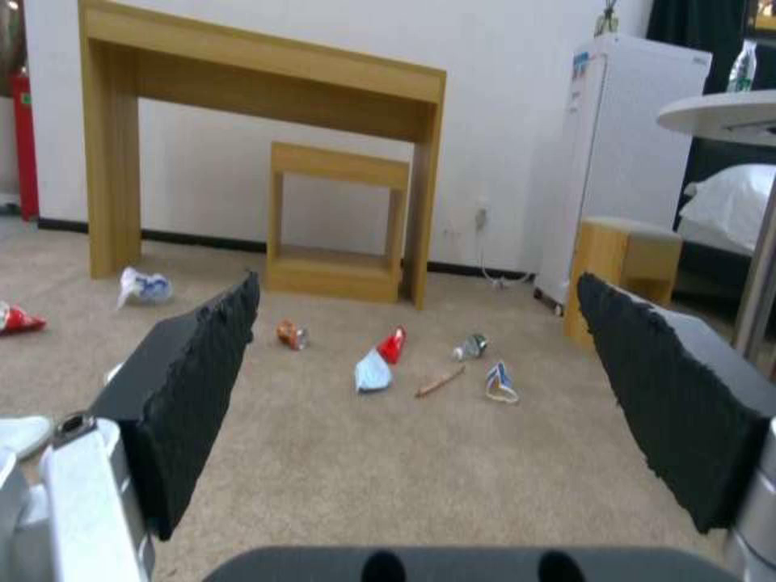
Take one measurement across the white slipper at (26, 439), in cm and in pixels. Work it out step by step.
Real size ≈ 7.3 cm
Edges: (26, 417), (26, 457)
Size in the image = 457 − 417 = 40 px
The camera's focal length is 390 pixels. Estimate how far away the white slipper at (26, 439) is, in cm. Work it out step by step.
Distance = focal length × real size / size in the image = 390 × 7.3 / 40 = 71.2 cm
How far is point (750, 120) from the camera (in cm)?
119.8
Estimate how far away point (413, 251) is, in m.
1.84
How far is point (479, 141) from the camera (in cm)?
233.3
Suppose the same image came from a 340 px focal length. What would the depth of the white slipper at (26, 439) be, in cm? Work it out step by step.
Distance = focal length × real size / size in the image = 340 × 7.3 / 40 = 62.0 cm
